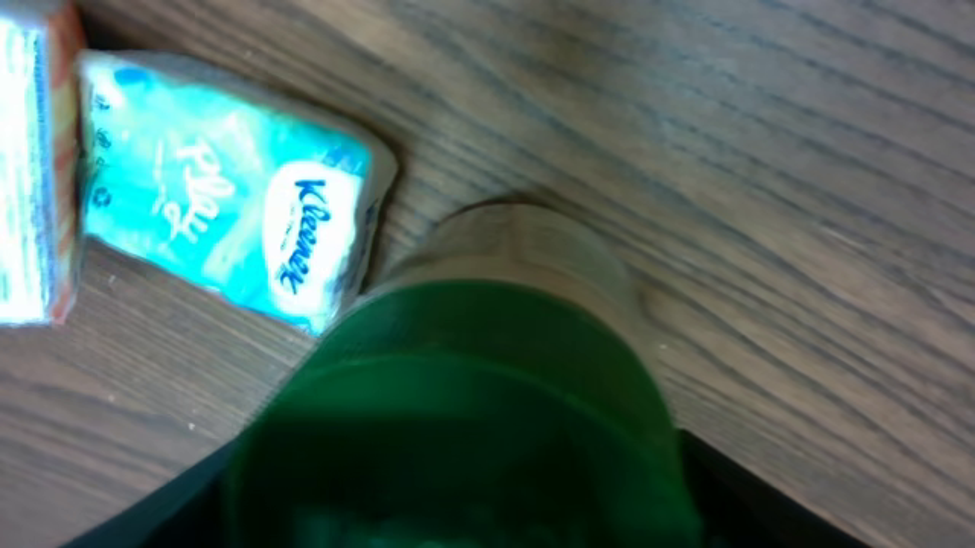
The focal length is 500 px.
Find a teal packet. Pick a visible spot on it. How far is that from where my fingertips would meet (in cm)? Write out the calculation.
Where the fingertips would meet: at (482, 453), depth ≈ 9.5 cm
Teal packet: at (238, 180), depth ≈ 11.6 cm
Forward = object depth - fingertip depth = 11.6 - 9.5 = 2.1 cm
Right of the fingertips ≈ -5.7 cm
Down from the fingertips ≈ -5.6 cm
Total distance = √(forward² + right² + down²) = √(2.1² + (-5.7)² + (-5.6)²) = 8.3 cm
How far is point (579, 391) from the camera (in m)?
0.060
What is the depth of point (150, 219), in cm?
12.3
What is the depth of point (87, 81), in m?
0.110
